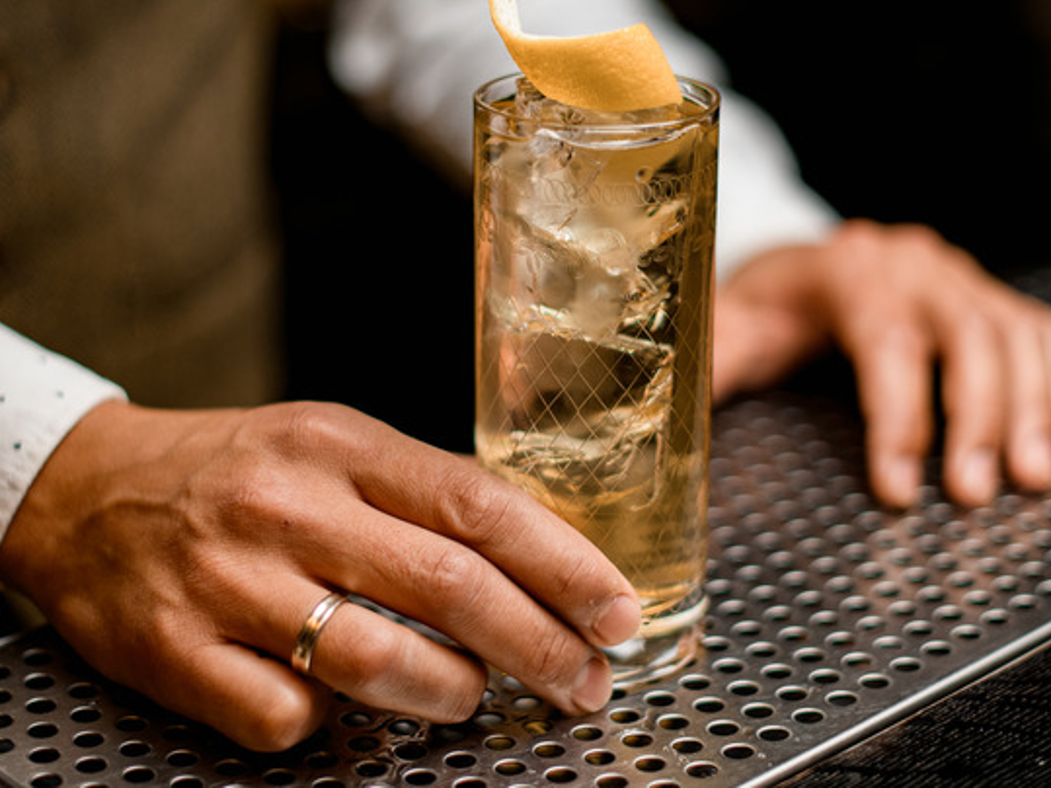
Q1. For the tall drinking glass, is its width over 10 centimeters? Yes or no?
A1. no

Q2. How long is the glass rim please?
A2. 6.4 centimeters

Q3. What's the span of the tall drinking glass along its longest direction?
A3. 14.5 centimeters

